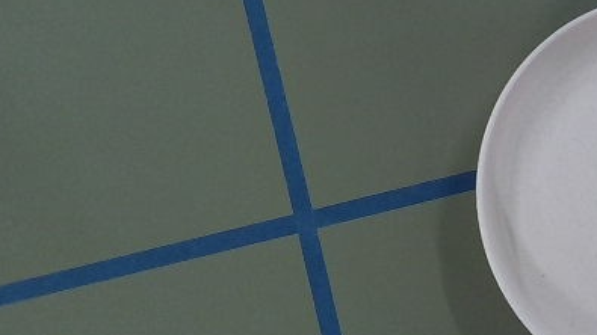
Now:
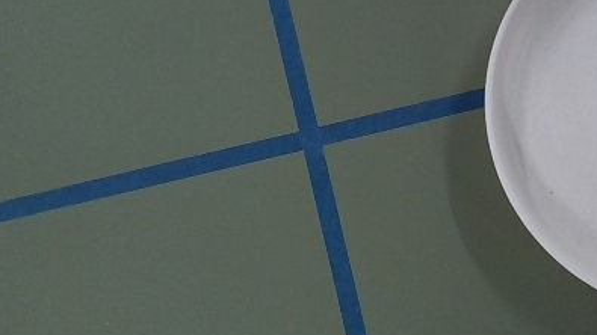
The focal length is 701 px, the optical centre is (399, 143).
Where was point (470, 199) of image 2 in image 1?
[463, 282]
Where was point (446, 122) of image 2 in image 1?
[440, 205]
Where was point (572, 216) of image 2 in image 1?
[563, 300]
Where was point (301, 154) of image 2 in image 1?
[295, 238]
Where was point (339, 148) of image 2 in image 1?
[333, 231]
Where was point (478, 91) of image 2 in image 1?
[471, 173]
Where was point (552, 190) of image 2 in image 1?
[544, 274]
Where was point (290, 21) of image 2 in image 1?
[285, 105]
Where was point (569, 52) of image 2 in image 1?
[560, 135]
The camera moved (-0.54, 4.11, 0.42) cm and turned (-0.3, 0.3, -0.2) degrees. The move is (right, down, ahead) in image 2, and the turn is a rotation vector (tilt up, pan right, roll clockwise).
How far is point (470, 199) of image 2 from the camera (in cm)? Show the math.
Match in image 1: (463, 282)
Lens distortion: small
With the camera's turn undone = (463, 282) rotated by (0.3, -0.3, 0.2) degrees = (459, 278)
Shift in y = 278 - 199 = 79 px
Pixels from centre = 278 - 143 = 135 px
Depth = (focal length * move down - pixels from centre * move ahead) / shift = (701 * 4.11 - 135 * 0.42) / 79 = (2881.11 - 56.7) / 79 = 2824.41 / 79 = 35.8 cm
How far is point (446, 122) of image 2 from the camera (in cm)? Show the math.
Match in image 1: (440, 205)
Lens distortion: small
With the camera's turn undone = (440, 205) rotated by (0.3, -0.3, 0.2) degrees = (436, 201)
Shift in y = 201 - 122 = 79 px
Pixels from centre = 201 - 143 = 58 px
Depth = (focal length * move down - pixels from centre * move ahead) / shift = (701 * 4.11 - 58 * 0.42) / 79 = (2881.11 - 24.36) / 79 = 2856.75 / 79 = 36.2 cm
